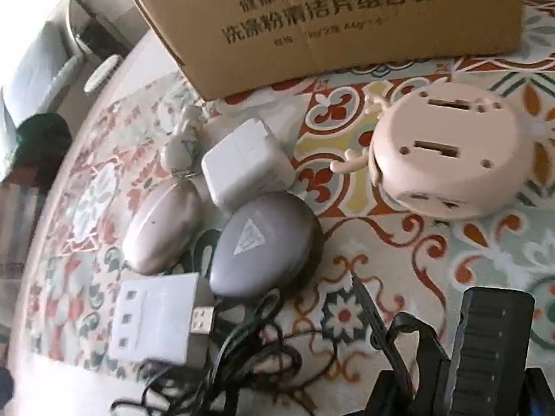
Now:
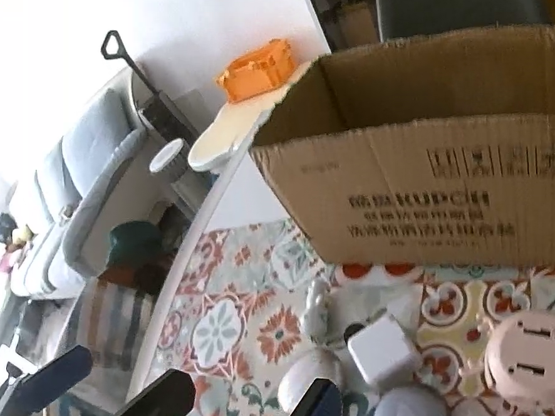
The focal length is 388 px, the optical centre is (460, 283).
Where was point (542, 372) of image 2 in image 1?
[456, 154]
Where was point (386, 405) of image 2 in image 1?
[230, 227]
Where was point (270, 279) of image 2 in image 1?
[152, 129]
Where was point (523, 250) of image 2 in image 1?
[445, 30]
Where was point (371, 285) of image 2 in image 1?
[252, 106]
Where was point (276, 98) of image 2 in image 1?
hidden
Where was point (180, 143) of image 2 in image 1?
[115, 59]
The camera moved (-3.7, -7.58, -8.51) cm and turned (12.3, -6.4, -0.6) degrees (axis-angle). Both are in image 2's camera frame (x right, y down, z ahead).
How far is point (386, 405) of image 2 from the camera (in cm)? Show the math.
Same point in image 1: (230, 227)
Lens distortion: too large to triangulate
Depth ~ 25.2 cm
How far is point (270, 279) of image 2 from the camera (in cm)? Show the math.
Same point in image 1: (152, 129)
Lens distortion: too large to triangulate
Depth ~ 37.0 cm
